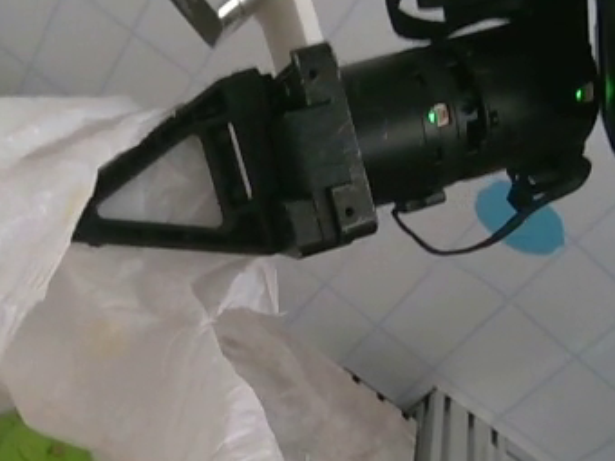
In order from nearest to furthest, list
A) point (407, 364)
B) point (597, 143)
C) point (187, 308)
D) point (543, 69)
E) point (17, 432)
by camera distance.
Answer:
point (187, 308) < point (543, 69) < point (17, 432) < point (597, 143) < point (407, 364)

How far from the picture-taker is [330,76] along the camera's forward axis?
230 mm

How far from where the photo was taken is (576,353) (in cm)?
68.5

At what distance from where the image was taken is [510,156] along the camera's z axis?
0.28m

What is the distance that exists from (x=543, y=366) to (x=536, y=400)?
0.04 meters

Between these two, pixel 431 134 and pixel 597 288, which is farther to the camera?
pixel 597 288

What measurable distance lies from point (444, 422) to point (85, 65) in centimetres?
47.8

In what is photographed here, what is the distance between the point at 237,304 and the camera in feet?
0.82

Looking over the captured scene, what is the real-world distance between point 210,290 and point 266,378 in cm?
34.6

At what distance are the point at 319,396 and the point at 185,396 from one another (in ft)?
1.36

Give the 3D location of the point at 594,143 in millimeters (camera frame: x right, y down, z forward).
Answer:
(228, -69, 606)

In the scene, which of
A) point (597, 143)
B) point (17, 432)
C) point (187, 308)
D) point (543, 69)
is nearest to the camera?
point (187, 308)

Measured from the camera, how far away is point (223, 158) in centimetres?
25.5

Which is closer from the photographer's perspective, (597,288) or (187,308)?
(187,308)

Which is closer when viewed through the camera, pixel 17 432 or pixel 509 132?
pixel 509 132

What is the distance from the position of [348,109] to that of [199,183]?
66 mm

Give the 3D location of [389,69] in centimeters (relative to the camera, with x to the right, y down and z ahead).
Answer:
(2.9, -5.8, 26.7)

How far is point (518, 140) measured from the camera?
272mm

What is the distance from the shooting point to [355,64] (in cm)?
26.9

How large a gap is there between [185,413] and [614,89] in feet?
0.59

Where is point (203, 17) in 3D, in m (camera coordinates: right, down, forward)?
(-0.039, -0.080, 0.267)

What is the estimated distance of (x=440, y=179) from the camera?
27.3 centimetres

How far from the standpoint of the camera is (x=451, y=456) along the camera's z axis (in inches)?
25.81
